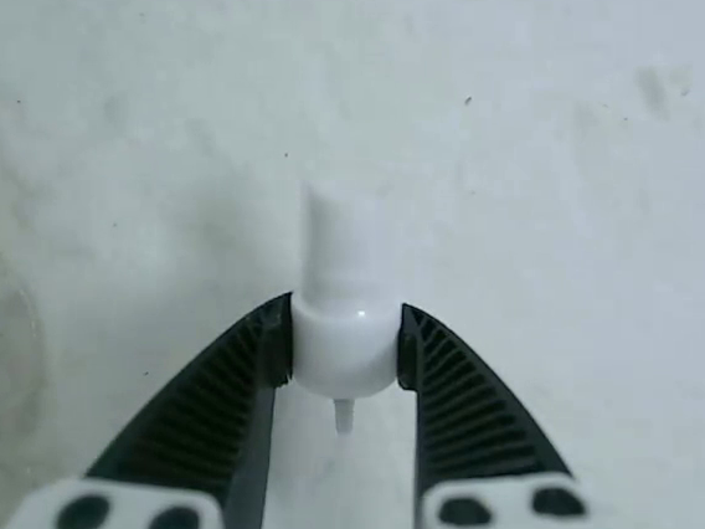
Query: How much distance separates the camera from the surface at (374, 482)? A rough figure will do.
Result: The distance between the lens and the surface at (374, 482) is 20cm.
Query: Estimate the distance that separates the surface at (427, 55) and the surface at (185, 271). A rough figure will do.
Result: The Euclidean distance from the surface at (427, 55) to the surface at (185, 271) measures 13cm.
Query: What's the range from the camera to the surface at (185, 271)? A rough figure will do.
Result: Looking through the camera, the surface at (185, 271) is about 20cm away.
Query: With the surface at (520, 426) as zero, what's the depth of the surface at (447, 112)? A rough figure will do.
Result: The surface at (447, 112) sits deeper in the scene than the surface at (520, 426), by 13cm.
